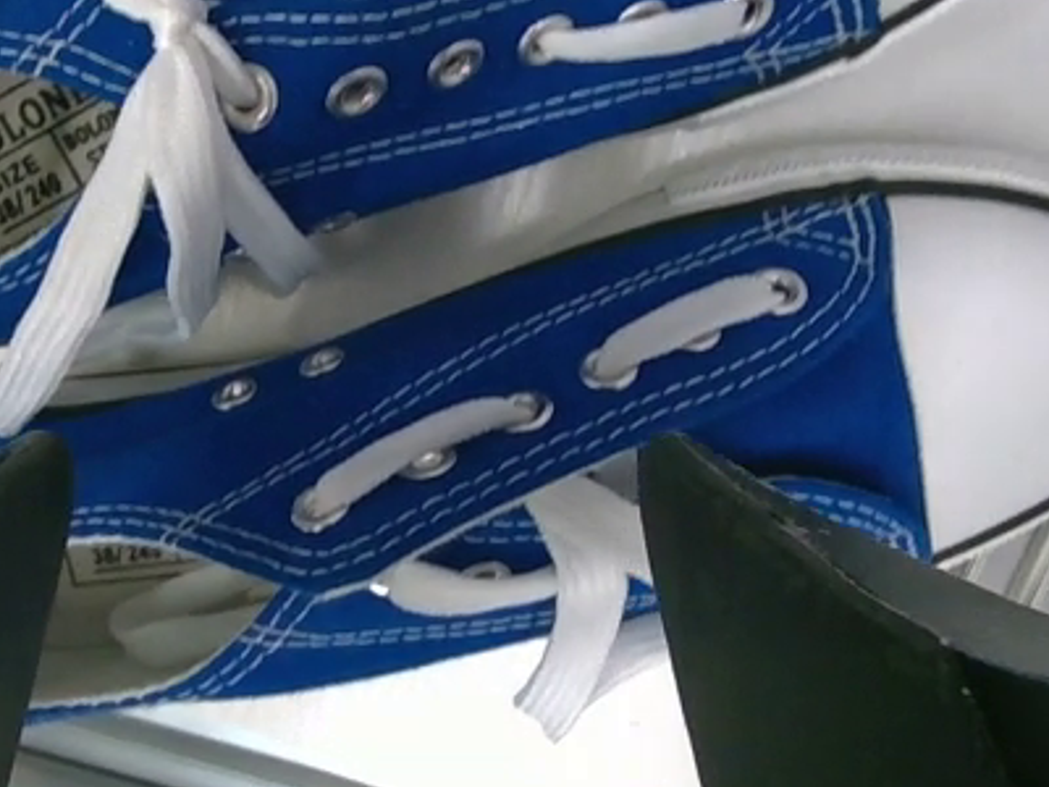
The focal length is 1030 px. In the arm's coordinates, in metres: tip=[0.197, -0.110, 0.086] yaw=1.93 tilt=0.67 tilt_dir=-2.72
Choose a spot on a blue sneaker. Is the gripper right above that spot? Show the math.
Blue sneaker: at (934, 342)
Where the gripper would land: (355, 448)
Gap right in the image ≈ 0.096 m
Gap up in the image ≈ 0.014 m
Image right, in the arm's axes = (cos(yaw), sin(yaw)) = (cos(1.93), sin(1.93)) = (-0.352, 0.936)
Image up, in the arm's axes = (-sin(yaw), cos(yaw)) = (-0.936, -0.352)
Move = gap right × image right + gap up × image up = 0.096 × (-0.352, 0.936) + 0.014 × (-0.936, -0.352) = (-0.047, 0.085) m
Target = tip + move = (0.197, -0.110) + (-0.047, 0.085) = (0.150, -0.025) m
Distance to move = √((-0.047)² + 0.085²) = 0.097 m
Lined up (within 0.02 m)? 0.097 ≥ 0.02, so no
